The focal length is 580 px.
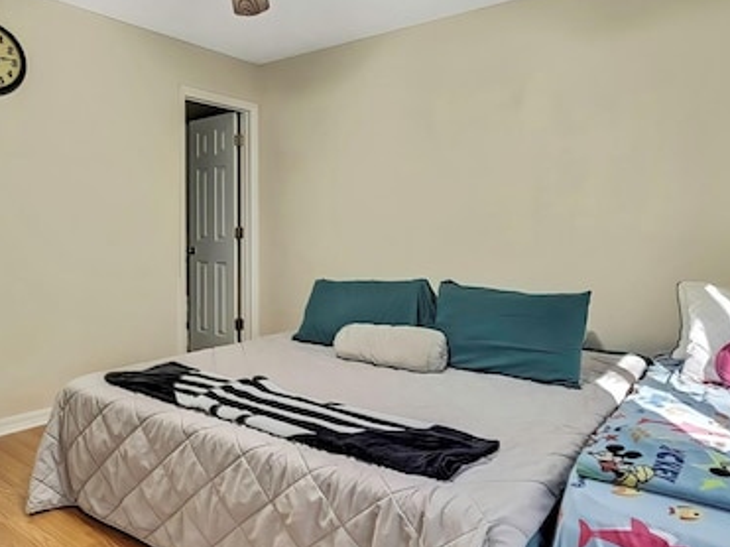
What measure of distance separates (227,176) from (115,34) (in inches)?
52.8

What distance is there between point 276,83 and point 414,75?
1217 millimetres

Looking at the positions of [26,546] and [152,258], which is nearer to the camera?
[26,546]

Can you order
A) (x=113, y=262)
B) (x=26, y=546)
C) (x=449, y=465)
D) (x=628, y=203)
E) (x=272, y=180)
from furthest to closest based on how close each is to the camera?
(x=272, y=180), (x=113, y=262), (x=628, y=203), (x=26, y=546), (x=449, y=465)

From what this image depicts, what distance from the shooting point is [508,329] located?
2.60 meters

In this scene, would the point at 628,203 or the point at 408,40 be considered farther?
the point at 408,40

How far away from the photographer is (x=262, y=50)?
157 inches

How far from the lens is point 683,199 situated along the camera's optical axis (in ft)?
9.13

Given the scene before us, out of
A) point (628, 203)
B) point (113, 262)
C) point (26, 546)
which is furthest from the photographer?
point (113, 262)

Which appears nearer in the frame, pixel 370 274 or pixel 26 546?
pixel 26 546

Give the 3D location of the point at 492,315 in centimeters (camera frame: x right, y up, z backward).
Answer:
(58, -18, -268)

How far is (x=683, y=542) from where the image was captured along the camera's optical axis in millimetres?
1290

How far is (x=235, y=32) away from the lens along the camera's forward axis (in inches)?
143

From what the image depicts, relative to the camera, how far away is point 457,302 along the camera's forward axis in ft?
9.28

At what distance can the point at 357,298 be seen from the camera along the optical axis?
10.2 feet

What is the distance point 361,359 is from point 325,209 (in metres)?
1.58

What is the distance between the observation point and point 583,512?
4.61 feet

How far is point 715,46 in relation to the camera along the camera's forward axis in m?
2.65

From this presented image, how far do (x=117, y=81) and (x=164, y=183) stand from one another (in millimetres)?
705

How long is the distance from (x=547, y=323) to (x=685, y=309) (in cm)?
58

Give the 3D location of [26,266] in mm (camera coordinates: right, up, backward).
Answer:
(-1870, 43, -3114)

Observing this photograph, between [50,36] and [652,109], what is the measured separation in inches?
128

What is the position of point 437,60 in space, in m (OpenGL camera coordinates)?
(0.44, 1.31, -3.45)
